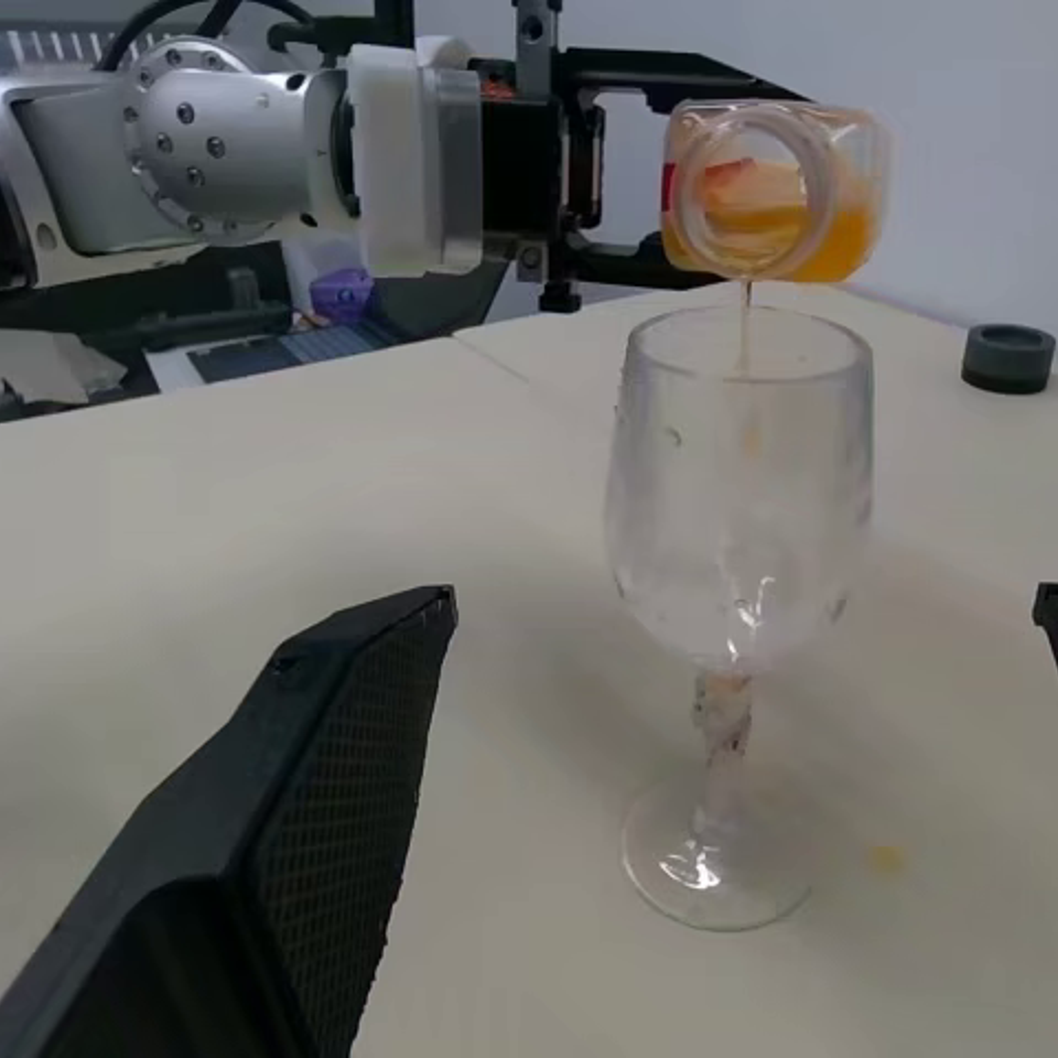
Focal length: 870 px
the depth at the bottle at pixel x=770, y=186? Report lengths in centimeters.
21.7 centimeters
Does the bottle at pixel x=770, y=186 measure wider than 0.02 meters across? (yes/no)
yes
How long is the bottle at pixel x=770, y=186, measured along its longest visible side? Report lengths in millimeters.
59 millimeters
